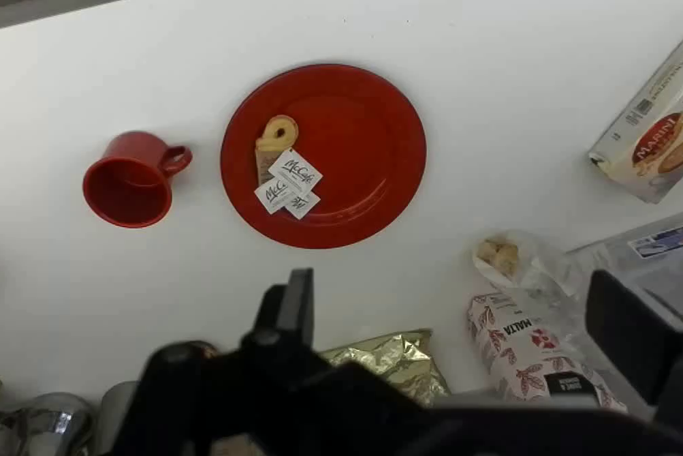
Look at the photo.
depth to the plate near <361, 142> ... 61.7 centimetres
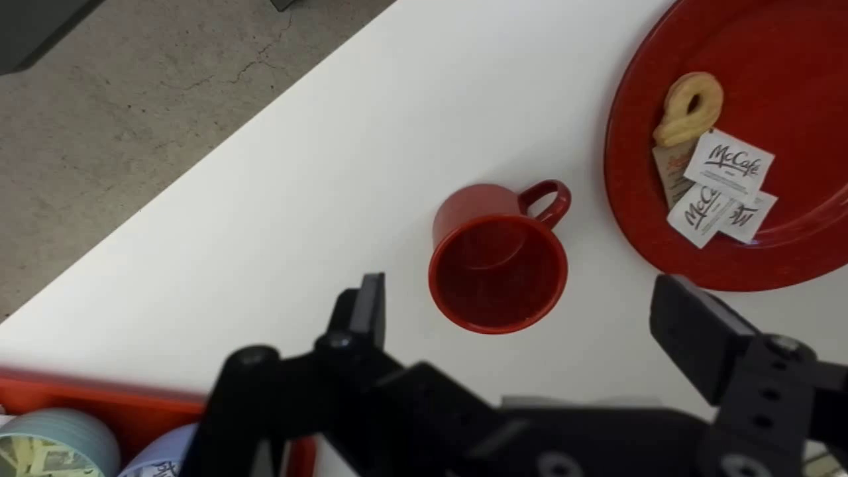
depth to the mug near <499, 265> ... 39.7 centimetres
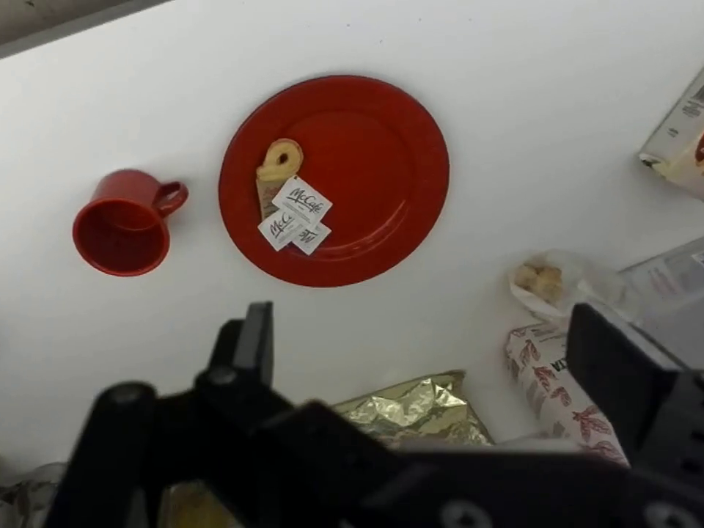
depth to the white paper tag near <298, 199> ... 58.9 centimetres
